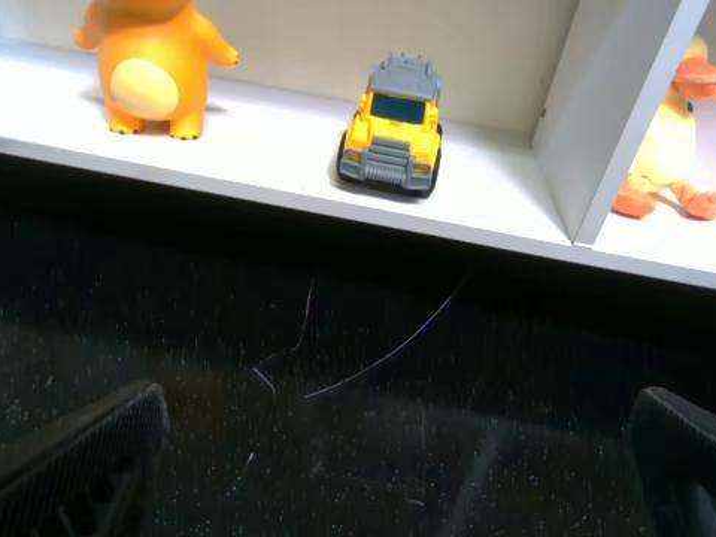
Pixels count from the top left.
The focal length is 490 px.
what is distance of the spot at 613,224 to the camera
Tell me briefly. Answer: Around 32.0 cm.
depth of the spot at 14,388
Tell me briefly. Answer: Depth: 26.4 cm.
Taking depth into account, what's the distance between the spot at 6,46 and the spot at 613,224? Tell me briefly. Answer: Straight line: 54.2 cm.
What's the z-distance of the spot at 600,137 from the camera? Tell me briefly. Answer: I'd estimate 27.6 cm.
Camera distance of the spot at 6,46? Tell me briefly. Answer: It's 45.0 cm away.
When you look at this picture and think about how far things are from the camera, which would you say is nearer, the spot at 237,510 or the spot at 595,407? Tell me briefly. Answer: The spot at 237,510 is closer to the camera.
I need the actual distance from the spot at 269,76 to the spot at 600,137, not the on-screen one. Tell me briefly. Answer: About 30.0 cm apart.
